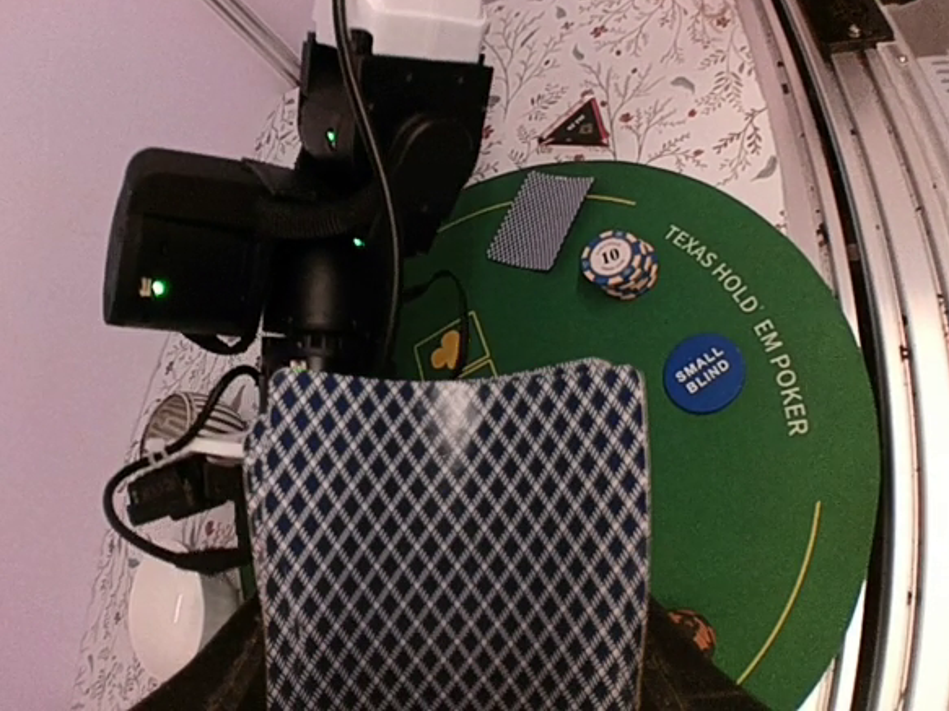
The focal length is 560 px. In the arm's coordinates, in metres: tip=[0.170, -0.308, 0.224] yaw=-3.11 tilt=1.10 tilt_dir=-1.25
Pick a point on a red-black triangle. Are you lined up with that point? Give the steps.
Red-black triangle: at (580, 129)
Where the gripper would land, going straight down: (453, 593)
Gap right in the picture ≈ 0.004 m
Gap up in the picture ≈ 0.362 m
Picture right, in the arm's axes = (cos(yaw), sin(yaw)) = (cos(-3.11), sin(-3.11)) = (-1.000, -0.032)
Picture up, in the arm's axes = (-sin(yaw), cos(yaw)) = (0.032, -1.000)
Move = gap right × picture right + gap up × picture up = 0.004 × (-1.000, -0.032) + 0.362 × (0.032, -1.000) = (0.008, -0.362) m
Goal = tip + move = (0.170, -0.308) + (0.008, -0.362) = (0.178, -0.670) m
Length of the move = √(0.008² + (-0.362)²) = 0.362 m
Lined up (within 0.02 m)? 0.362 ≥ 0.02, so no
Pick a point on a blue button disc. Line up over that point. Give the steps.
Blue button disc: at (707, 365)
Where the gripper would land, going straight down: (453, 593)
Gap right in the picture ≈ 0.048 m
Gap up in the picture ≈ 0.130 m
Picture right, in the arm's axes = (cos(yaw), sin(yaw)) = (cos(-3.11), sin(-3.11)) = (-1.000, -0.032)
Picture up, in the arm's axes = (-sin(yaw), cos(yaw)) = (0.032, -1.000)
Move = gap right × picture right + gap up × picture up = 0.048 × (-1.000, -0.032) + 0.130 × (0.032, -1.000) = (-0.044, -0.132) m
Goal = tip + move = (0.170, -0.308) + (-0.044, -0.132) = (0.126, -0.440) m
Length of the move = √((-0.044)² + (-0.132)²) = 0.139 m
Lined up before the move (within 0.02 m)? 0.139 ≥ 0.02, so no
